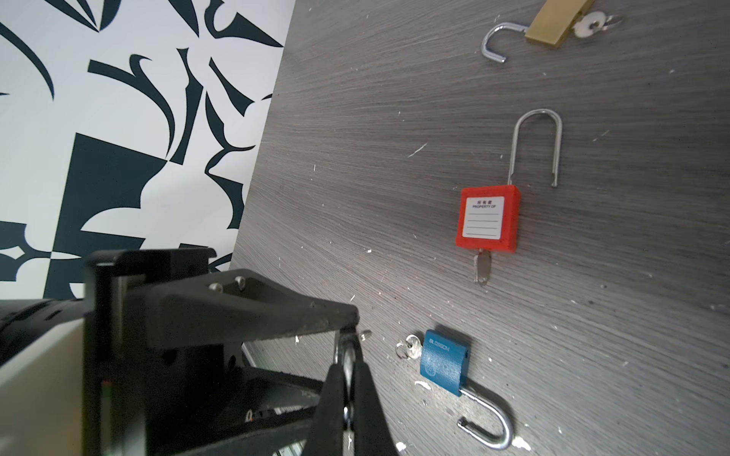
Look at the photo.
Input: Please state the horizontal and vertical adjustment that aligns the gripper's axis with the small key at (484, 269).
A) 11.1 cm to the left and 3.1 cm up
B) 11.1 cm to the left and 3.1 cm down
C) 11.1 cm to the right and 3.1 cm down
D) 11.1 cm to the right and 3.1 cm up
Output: C
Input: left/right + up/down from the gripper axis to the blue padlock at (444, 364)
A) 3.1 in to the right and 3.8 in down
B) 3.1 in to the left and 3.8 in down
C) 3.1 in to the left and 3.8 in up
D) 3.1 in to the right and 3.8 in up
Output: A
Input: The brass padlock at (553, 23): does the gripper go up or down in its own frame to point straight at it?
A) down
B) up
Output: B
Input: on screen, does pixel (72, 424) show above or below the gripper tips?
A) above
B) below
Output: B
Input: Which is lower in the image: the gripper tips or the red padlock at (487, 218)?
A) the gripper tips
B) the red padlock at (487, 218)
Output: A
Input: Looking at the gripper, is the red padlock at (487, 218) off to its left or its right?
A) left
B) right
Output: B
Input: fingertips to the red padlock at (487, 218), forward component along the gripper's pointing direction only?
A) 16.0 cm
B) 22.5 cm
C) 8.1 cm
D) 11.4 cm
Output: D
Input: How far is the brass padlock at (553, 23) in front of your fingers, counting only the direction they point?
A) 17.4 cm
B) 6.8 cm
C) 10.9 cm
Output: A
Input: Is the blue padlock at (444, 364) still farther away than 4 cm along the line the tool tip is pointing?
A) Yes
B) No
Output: A
